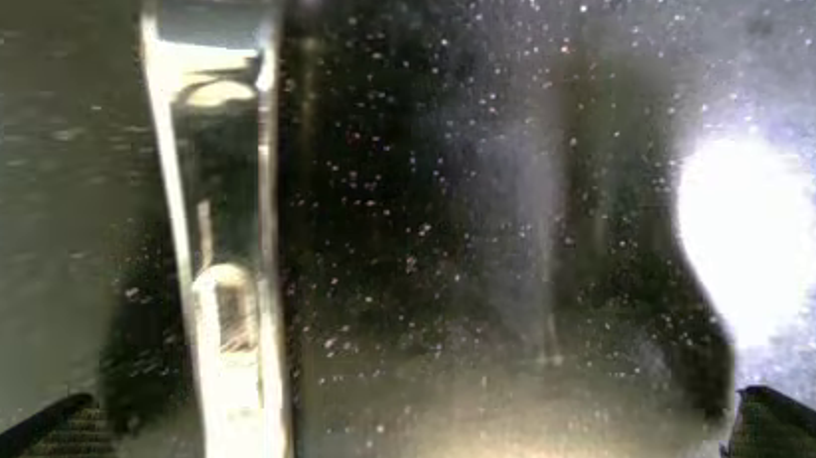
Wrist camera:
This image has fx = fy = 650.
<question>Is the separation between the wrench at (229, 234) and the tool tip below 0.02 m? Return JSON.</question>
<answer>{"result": false}</answer>
